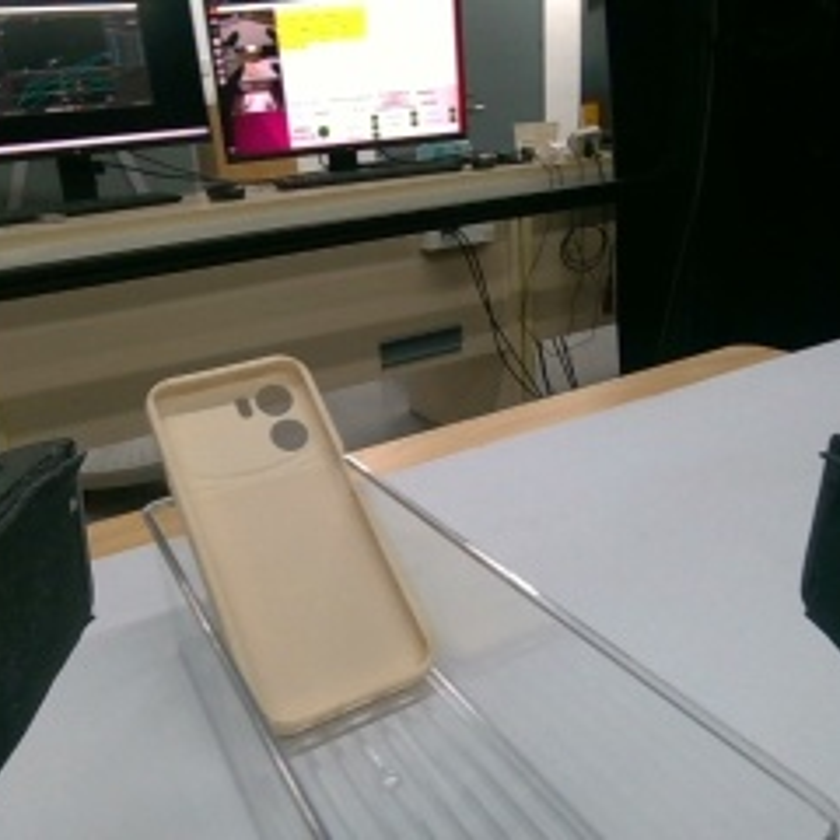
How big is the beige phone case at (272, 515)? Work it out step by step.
Actual span ≈ 16.8 cm
Opposite edges: (210, 373), (356, 706)
Span in the image = √((356 − 210)² + (706 − 373)²) = 364 px
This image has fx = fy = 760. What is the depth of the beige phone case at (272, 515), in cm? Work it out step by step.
Distance = focal length × actual span / span in the image = 760 × 16.8 / 364 = 35.1 cm
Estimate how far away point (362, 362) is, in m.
1.683
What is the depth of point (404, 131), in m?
1.875
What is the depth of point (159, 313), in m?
1.451
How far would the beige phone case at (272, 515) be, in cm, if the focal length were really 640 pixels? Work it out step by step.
Distance = focal length × actual span / span in the image = 640 × 16.8 / 364 = 29.5 cm
